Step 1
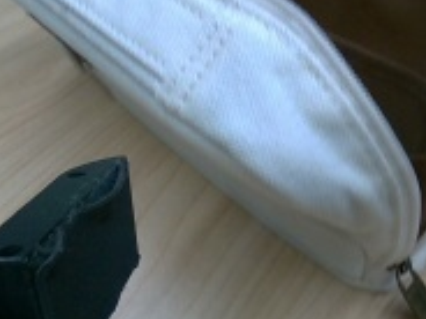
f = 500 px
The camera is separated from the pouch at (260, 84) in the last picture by 4.4 in.
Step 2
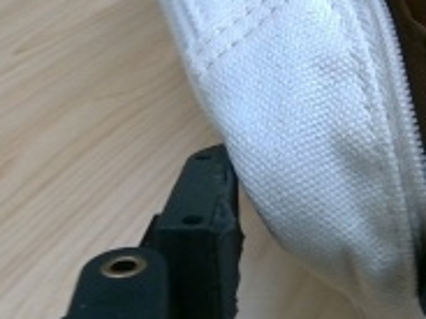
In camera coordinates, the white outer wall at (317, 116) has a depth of 3.4 in.
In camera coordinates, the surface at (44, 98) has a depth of 9.8 in.
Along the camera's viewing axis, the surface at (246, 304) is 6.4 in out.
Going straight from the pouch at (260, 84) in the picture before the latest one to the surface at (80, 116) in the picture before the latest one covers 6.6 in.
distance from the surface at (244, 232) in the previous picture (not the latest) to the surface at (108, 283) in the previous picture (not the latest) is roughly 4.6 in
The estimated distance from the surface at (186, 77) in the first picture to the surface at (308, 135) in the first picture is 1.3 in.
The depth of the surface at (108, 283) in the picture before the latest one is 3.5 in.
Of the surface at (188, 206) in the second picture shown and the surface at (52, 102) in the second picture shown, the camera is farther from the surface at (52, 102) in the second picture shown.
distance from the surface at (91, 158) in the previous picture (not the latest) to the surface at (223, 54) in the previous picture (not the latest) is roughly 5.5 in
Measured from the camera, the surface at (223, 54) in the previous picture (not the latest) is 4.5 in away.
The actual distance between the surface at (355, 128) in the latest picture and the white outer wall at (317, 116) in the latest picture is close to 0.3 in.
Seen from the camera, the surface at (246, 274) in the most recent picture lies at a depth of 6.7 in.
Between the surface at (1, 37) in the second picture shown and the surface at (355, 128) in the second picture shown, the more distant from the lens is the surface at (1, 37) in the second picture shown.
